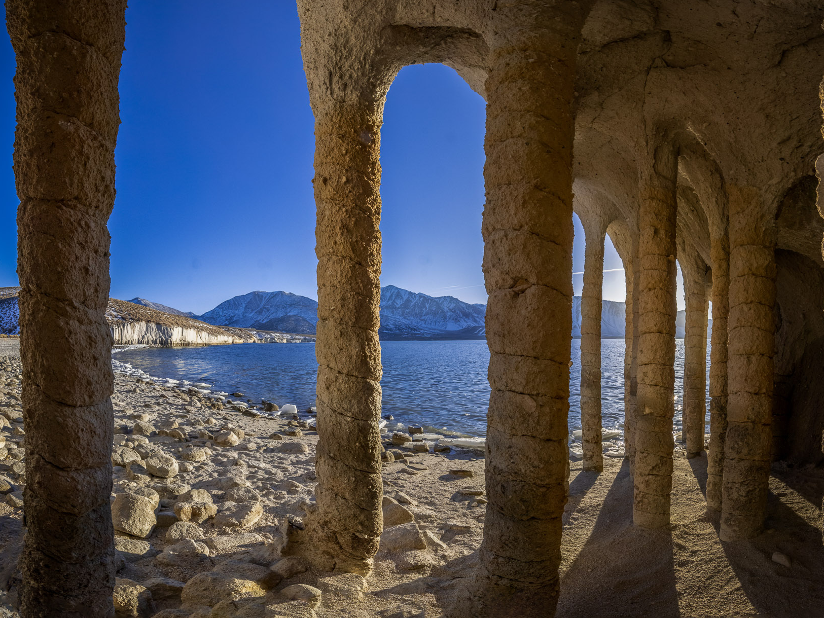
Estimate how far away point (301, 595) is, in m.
4.676
